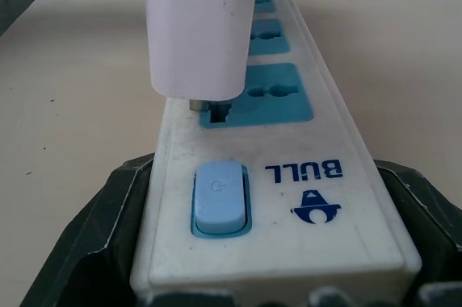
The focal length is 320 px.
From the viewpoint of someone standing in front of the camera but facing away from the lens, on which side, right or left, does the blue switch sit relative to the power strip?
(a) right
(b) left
b
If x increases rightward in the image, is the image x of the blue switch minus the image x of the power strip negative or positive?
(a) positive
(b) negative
b
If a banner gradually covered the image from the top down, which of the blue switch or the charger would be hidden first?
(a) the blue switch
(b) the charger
b
